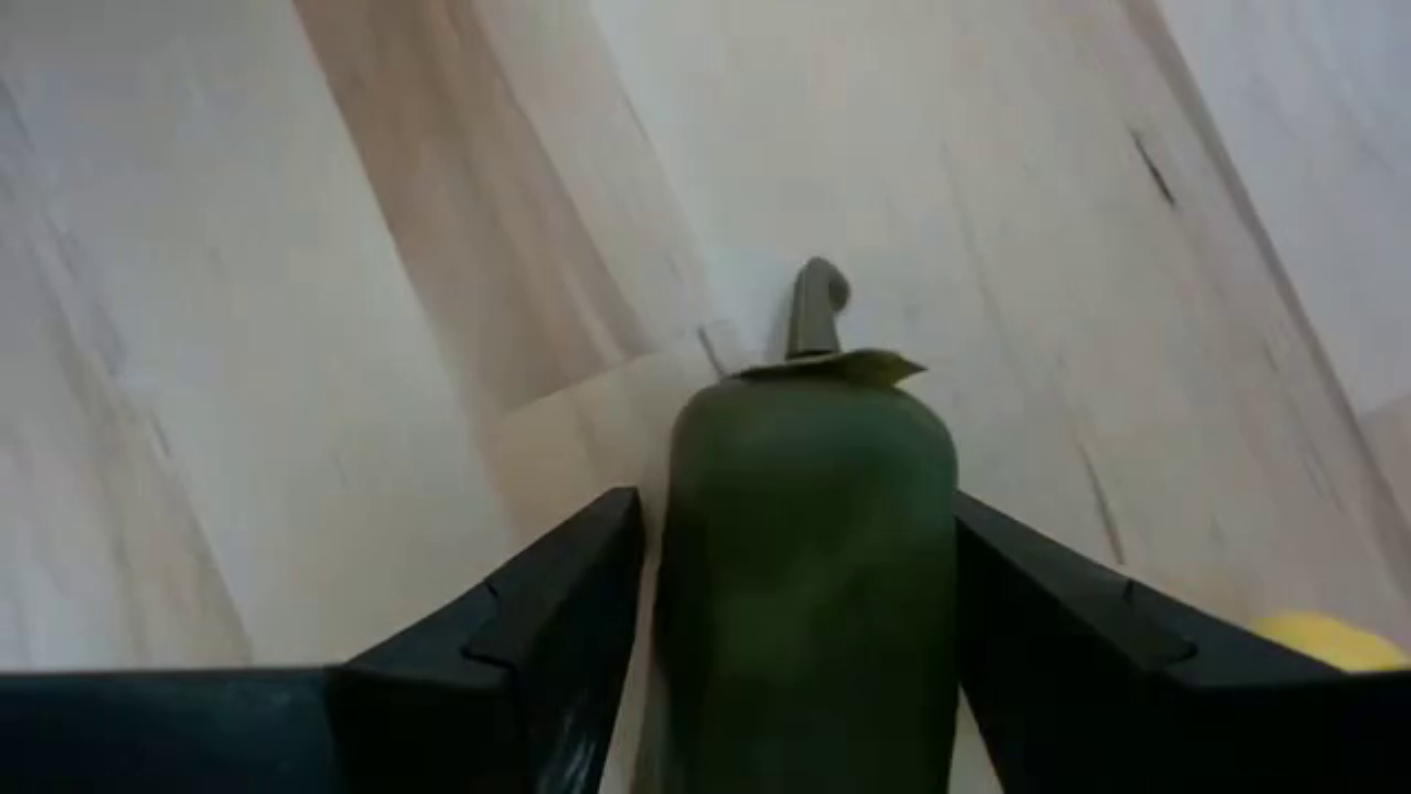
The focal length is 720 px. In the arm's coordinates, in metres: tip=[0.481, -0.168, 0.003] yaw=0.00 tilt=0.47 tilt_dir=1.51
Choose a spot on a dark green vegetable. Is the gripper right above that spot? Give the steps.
Dark green vegetable: pixel (814, 550)
Going straight down, the gripper lands at: (784, 524)
Error right in the picture ≈ 0.001 m
Error up in the picture ≈ -0.002 m
Picture right, in the arm's axes = (cos(yaw), sin(yaw)) = (cos(0.00), sin(0.00)) = (1.000, 0.000)
Picture up, in the arm's axes = (-sin(yaw), cos(yaw)) = (0.000, 1.000)
Move = error right · picture right + error up · picture up = 0.001 · (1.000, 0.000) + (-0.002) · (0.000, 1.000) = (0.001, -0.002) m
New position = tip + move = (0.481, -0.168) + (0.001, -0.002) = (0.482, -0.170) m
Distance to move = √(0.001² + (-0.002)²) = 0.002 m
Lined up (within 0.02 m)? 0.002 < 0.02, so yes
